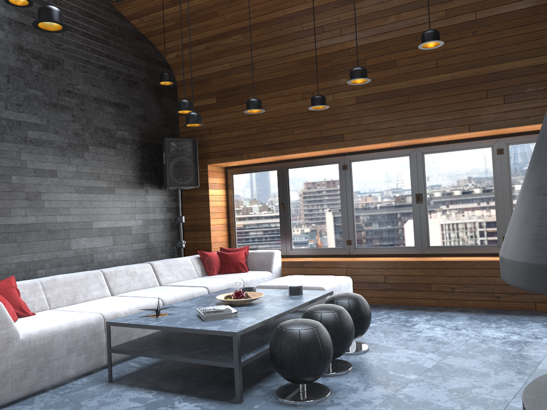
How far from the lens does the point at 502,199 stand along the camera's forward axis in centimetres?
553

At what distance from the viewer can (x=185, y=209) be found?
7193 millimetres

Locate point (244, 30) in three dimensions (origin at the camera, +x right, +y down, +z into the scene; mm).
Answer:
(-388, -2313, 6317)

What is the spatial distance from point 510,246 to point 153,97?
19.8ft

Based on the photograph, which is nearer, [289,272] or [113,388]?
[113,388]

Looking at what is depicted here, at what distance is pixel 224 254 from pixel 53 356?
9.91 ft

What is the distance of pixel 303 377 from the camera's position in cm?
282

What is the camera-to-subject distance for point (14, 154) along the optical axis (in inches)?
193

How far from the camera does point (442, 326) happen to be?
14.8 ft

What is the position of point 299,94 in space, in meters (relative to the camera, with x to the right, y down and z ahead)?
(0.35, -1.45, 6.29)

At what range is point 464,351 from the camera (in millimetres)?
3697

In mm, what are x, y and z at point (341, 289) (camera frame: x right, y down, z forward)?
(697, 871, 4850)

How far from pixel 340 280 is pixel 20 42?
4.21m

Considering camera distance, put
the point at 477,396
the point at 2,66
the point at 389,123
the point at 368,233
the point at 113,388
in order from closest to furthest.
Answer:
the point at 477,396
the point at 113,388
the point at 2,66
the point at 389,123
the point at 368,233

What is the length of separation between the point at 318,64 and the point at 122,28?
2.66m

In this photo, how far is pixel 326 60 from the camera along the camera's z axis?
611cm

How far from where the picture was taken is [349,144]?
19.5 ft

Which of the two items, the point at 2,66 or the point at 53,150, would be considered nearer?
the point at 2,66

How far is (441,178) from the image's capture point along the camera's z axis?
588 cm

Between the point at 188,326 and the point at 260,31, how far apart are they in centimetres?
443

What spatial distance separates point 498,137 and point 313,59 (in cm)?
248

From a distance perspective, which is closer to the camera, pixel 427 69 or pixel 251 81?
pixel 427 69

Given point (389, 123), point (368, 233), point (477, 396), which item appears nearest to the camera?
point (477, 396)
